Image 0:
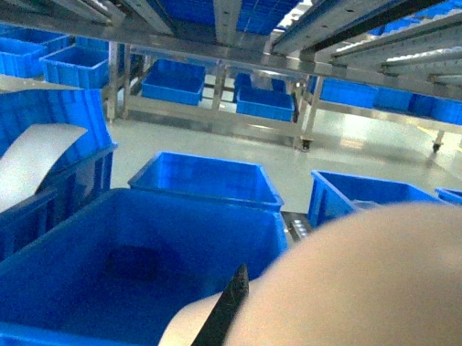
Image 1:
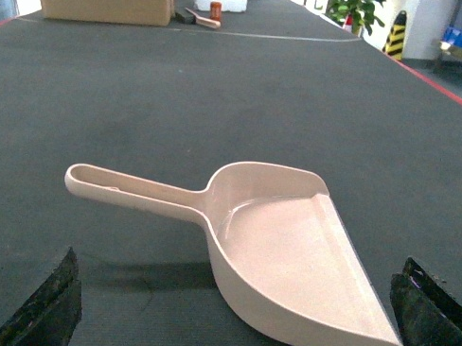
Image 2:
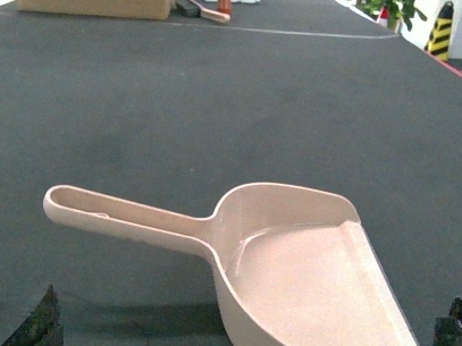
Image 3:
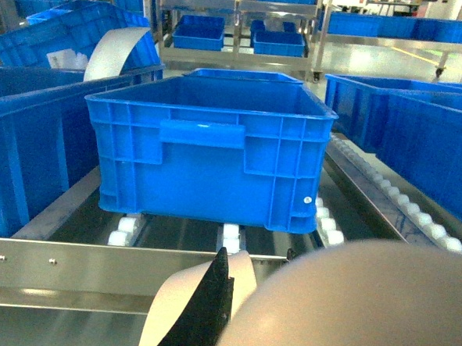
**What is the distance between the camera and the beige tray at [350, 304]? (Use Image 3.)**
Around 5.6 centimetres.

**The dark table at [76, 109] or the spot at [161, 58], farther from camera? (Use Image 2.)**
the spot at [161, 58]

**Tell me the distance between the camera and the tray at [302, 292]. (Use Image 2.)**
Depth: 38.8 centimetres.

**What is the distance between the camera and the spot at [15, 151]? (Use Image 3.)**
35.1 centimetres.

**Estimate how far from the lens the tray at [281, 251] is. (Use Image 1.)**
Somewhere near 39.7 centimetres.

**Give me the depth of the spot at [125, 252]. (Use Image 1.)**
37.7 centimetres or so.

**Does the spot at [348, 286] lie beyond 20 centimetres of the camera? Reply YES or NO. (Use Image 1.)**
YES

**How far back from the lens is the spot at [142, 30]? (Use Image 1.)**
137.5 centimetres.

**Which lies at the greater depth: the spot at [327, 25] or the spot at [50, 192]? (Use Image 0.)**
I think the spot at [50, 192].

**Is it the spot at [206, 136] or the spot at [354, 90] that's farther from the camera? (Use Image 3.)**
The spot at [354, 90], I'd say.

